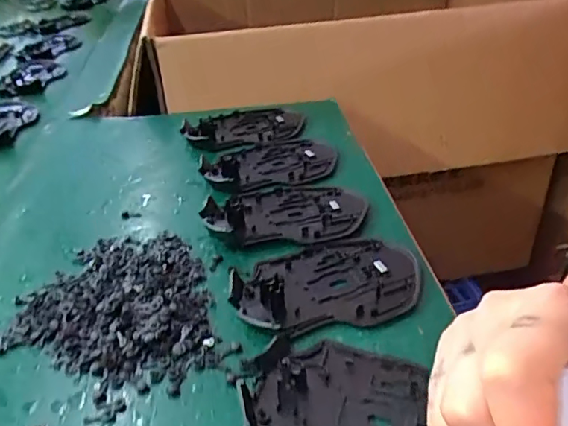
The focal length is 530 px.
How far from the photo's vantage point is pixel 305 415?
246 mm

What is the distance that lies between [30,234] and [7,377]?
0.428 feet

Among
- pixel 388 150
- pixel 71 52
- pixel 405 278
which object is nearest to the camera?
pixel 405 278

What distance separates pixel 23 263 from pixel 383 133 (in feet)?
1.346

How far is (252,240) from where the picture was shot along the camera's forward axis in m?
0.354

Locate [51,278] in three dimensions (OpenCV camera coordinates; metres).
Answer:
(-0.145, 0.041, 0.332)

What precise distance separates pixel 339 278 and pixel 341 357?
62mm

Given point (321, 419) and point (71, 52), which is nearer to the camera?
point (321, 419)

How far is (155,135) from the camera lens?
19.97 inches

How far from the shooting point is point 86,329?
0.290 metres

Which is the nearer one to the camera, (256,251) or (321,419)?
(321,419)

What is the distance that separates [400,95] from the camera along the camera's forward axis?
0.596m

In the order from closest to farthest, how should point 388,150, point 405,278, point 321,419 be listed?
point 321,419 < point 405,278 < point 388,150

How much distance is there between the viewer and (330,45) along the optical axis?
56.7 cm

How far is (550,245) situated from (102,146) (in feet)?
2.209

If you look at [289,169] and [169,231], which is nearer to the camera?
[169,231]

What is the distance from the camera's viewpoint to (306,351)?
27.7cm

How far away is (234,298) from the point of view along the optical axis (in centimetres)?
30.0

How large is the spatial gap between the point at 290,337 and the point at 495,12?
0.469m

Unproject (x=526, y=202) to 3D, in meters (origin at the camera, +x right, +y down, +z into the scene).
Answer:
(0.346, -0.015, 0.757)

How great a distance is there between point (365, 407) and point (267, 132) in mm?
302

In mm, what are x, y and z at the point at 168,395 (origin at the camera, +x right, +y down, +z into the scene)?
(-57, 89, 260)

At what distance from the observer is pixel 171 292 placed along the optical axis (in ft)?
1.017
